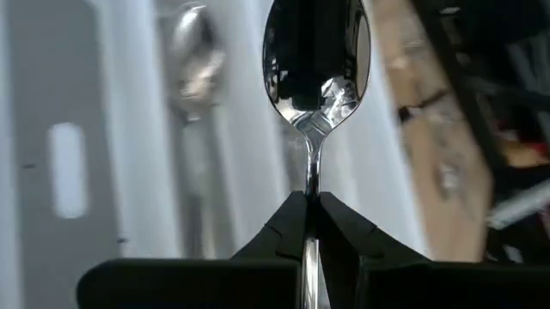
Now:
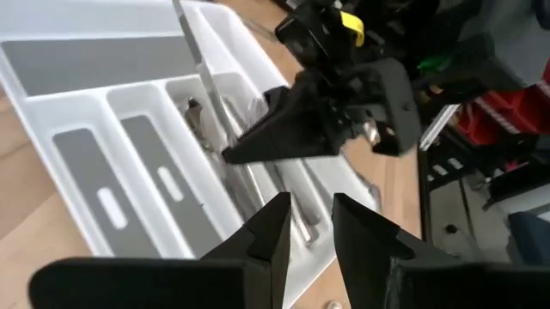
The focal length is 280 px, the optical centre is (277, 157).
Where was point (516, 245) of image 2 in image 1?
out of view
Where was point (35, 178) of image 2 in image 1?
out of view
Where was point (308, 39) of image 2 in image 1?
moved
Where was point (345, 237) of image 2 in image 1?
on the gripper
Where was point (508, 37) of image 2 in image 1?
out of view
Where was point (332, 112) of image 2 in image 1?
out of view
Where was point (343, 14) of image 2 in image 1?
out of view
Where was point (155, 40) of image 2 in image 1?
out of view
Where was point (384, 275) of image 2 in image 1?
on the gripper
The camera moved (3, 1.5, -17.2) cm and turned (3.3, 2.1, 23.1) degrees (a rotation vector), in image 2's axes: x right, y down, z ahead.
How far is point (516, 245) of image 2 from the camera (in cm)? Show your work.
Same point in image 1: out of view, so can't triangulate
Estimated depth ≈ 145.3 cm
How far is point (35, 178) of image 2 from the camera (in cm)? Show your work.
Same point in image 1: out of view, so can't triangulate
Estimated depth ≈ 23.9 cm
